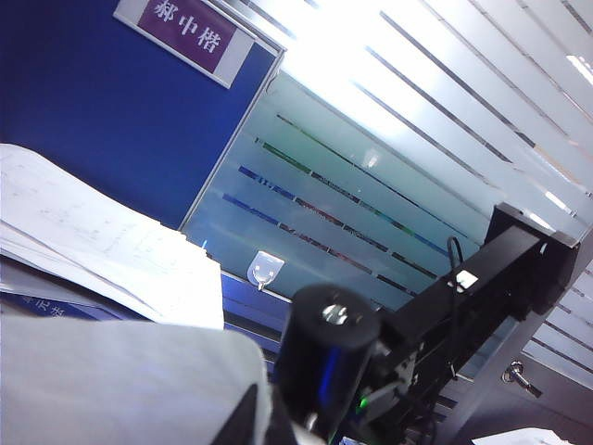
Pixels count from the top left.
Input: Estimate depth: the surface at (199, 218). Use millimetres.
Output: 787
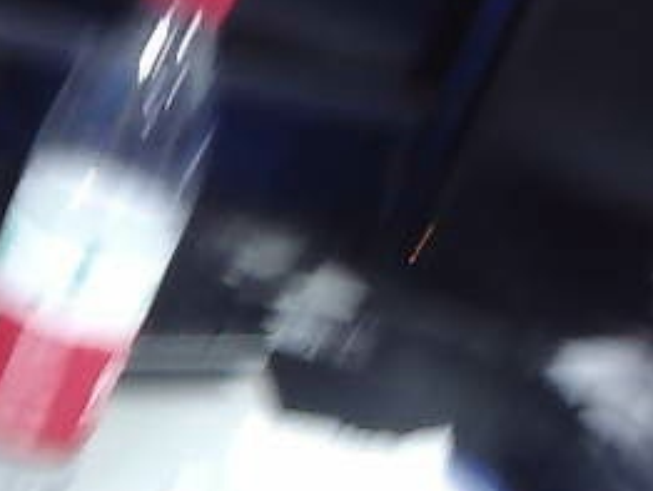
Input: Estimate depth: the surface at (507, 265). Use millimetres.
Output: 819
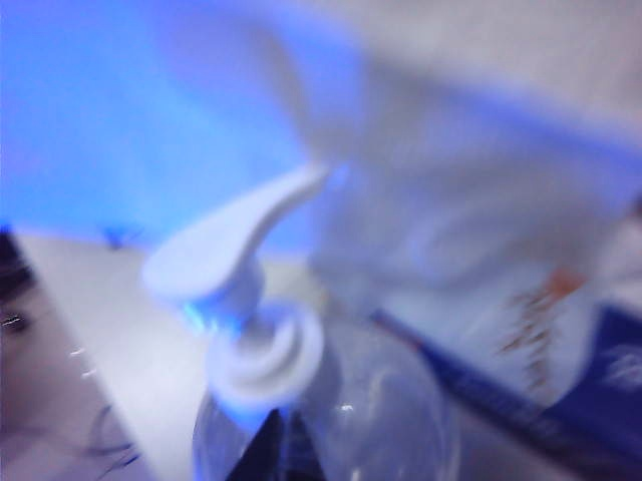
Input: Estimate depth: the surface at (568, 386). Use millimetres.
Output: 150
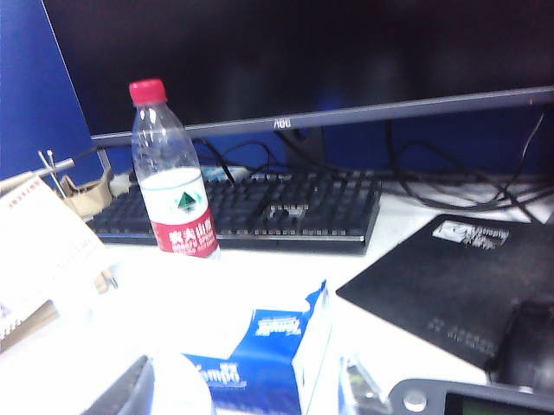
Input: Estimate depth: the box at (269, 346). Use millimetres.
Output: 266
